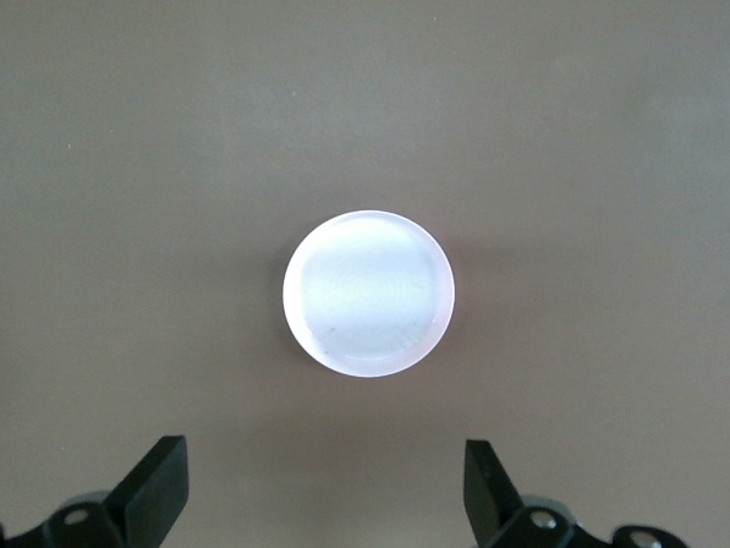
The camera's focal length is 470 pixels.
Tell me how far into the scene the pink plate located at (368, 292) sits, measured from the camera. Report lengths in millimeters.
525 mm

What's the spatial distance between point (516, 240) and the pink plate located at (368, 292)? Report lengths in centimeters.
17.3 cm

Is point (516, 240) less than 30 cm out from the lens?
No

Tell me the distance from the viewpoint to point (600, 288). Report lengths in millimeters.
536 mm

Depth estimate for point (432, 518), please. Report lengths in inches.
23.1 in

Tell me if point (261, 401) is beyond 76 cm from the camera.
No

